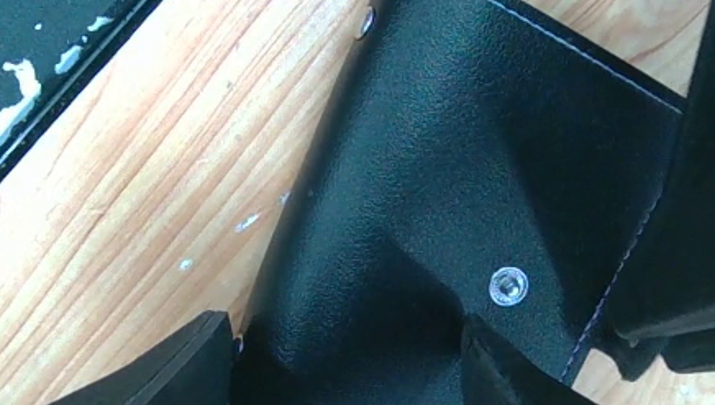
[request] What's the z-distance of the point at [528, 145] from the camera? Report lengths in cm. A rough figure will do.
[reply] 14cm.
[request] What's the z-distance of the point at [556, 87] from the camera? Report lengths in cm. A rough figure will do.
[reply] 14cm.
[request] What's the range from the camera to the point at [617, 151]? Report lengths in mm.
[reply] 146mm.
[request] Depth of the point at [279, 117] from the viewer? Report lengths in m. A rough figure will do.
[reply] 0.16m.
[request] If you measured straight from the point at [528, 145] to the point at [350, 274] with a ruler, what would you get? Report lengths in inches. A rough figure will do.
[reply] 2in.
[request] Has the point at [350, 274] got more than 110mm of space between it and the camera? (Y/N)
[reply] Y.
